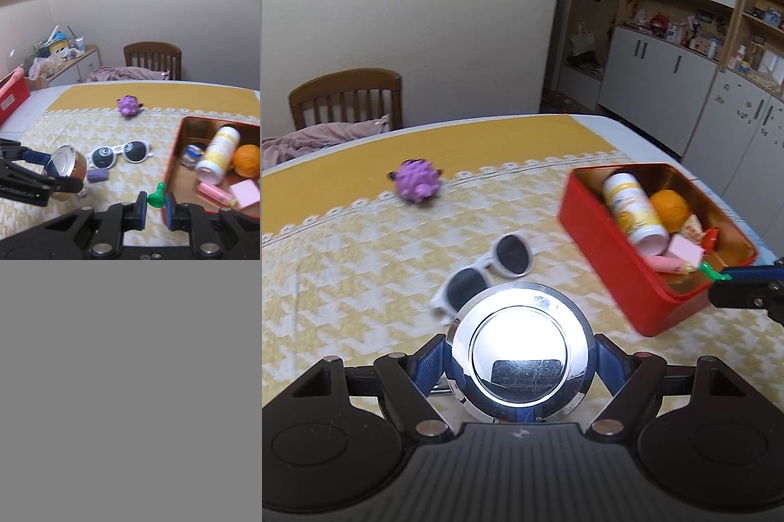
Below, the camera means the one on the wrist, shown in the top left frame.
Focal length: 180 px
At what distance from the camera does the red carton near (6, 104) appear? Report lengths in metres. 0.544 metres
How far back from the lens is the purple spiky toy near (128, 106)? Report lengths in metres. 0.418 metres
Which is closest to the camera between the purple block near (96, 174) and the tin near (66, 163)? the tin
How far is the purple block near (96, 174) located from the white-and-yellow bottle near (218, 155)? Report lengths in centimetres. 20.4 centimetres
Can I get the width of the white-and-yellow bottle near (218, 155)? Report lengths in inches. 1.7 inches
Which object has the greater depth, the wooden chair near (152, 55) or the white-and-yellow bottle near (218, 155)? the wooden chair
